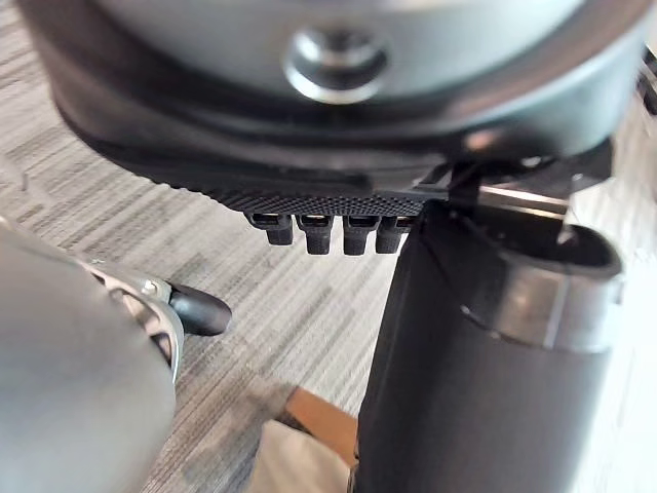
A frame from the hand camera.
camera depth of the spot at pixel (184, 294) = 47.1 cm
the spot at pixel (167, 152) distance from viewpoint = 5.5 cm
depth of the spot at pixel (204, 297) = 49.9 cm
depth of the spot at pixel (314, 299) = 62.7 cm
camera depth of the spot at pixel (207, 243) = 56.1 cm
